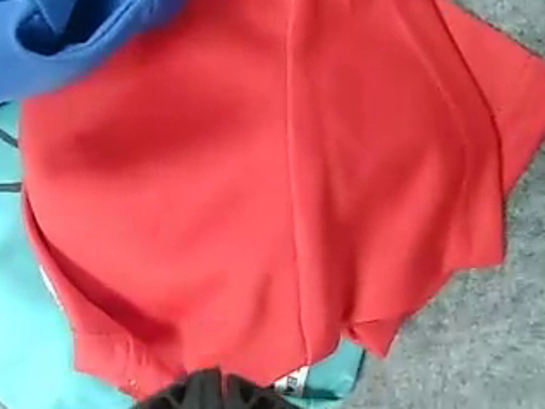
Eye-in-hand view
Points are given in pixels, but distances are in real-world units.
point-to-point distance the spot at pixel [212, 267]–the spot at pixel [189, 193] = 2.1 cm.
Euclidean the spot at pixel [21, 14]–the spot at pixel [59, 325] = 11.2 cm.
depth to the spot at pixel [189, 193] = 21.2 cm.
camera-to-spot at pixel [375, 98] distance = 23.0 cm.
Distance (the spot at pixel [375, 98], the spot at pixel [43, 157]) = 9.7 cm.
